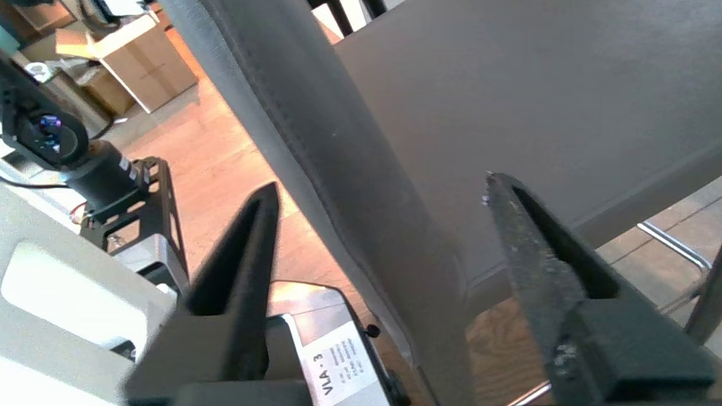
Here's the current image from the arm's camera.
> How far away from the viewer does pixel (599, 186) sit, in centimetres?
24.6cm
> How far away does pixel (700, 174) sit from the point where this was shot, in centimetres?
24.9cm
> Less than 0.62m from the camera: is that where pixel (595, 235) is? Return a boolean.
true
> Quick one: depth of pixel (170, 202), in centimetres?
54.7cm
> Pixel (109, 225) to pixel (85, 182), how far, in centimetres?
6.4cm
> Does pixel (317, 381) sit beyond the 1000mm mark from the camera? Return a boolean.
false
